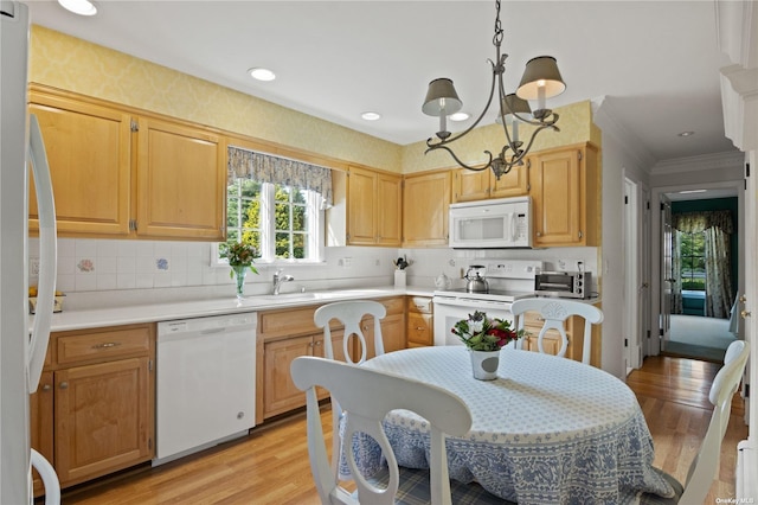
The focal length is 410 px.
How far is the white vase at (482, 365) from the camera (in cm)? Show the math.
Endpoints: (470, 365), (499, 365)
Physical span ~ 11.3 cm
Span in pixels = 499 - 470 = 29 px
Depth = focal length * physical span / span in pixels = 410 * 11.3 / 29 = 159.8 cm
